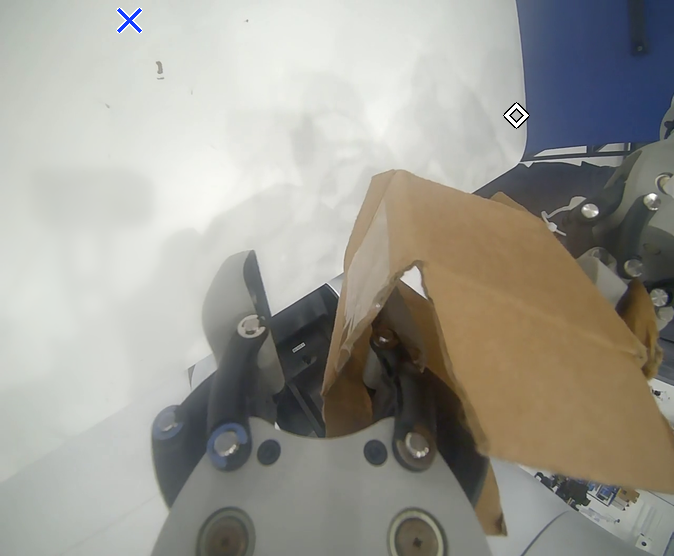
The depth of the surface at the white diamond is 40 cm.
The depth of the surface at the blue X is 14 cm.
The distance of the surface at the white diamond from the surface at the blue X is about 52 cm.
